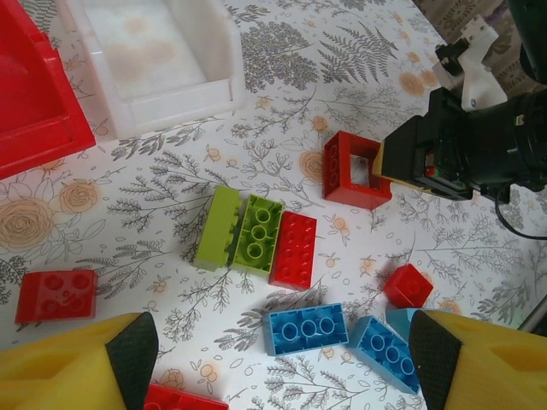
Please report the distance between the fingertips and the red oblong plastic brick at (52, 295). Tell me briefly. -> Something like 199 millimeters.
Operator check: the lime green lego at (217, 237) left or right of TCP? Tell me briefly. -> That's left.
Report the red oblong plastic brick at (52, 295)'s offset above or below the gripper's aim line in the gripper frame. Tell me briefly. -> Move the gripper 78 millimeters down.
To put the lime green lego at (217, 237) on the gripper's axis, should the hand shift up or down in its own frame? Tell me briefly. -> It's down in the gripper's frame.
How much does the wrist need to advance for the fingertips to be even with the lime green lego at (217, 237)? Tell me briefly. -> About 151 millimeters along the axis.
